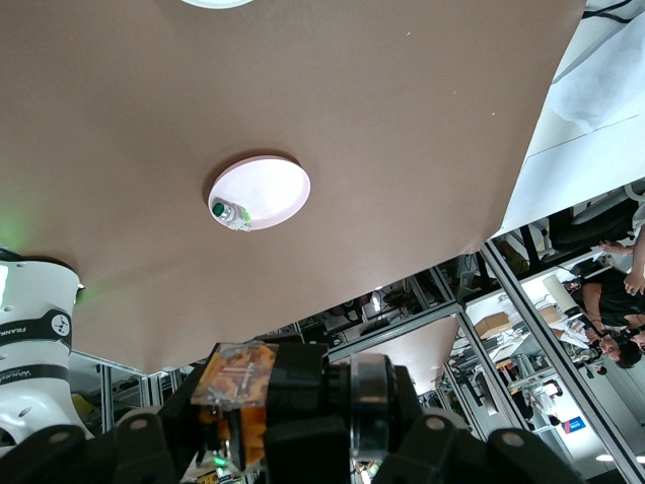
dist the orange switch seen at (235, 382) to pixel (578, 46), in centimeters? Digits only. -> 83.1
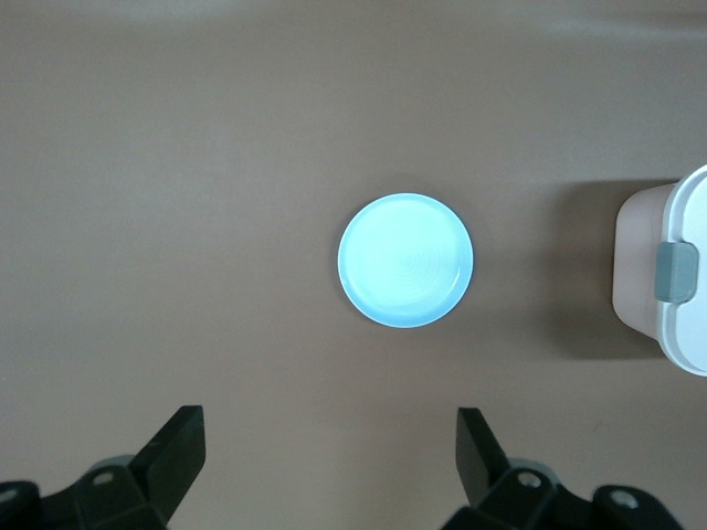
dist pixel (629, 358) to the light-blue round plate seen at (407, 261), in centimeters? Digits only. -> 36.2
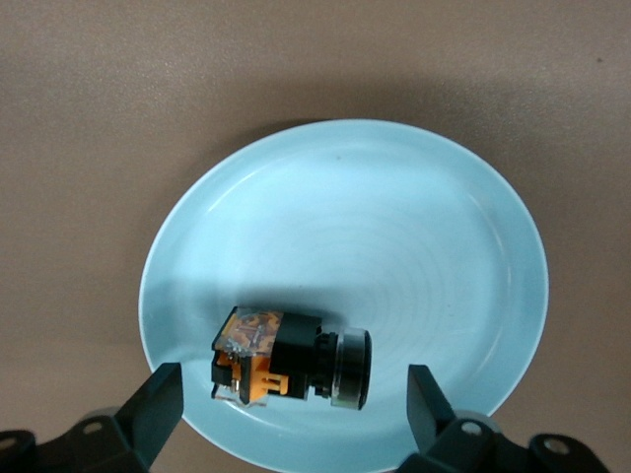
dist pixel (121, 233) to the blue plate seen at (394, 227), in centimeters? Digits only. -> 12.5
